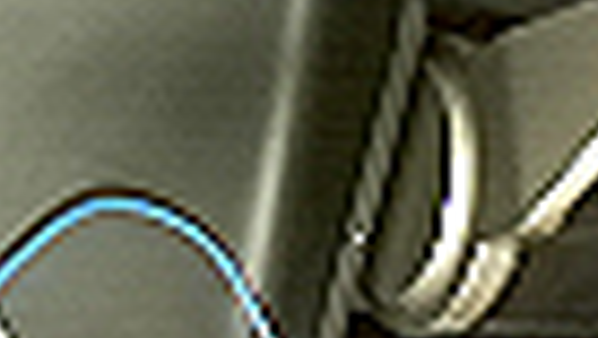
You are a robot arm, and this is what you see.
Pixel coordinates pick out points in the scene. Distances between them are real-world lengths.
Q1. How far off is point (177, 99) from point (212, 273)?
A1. about 7.7 cm

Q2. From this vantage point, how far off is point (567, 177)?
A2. about 24.5 cm

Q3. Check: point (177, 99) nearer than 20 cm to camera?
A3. no

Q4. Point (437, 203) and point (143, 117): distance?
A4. about 12.4 cm

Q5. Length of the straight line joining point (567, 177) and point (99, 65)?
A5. about 18.3 cm

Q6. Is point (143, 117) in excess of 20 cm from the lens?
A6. yes

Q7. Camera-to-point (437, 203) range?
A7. about 29.2 cm

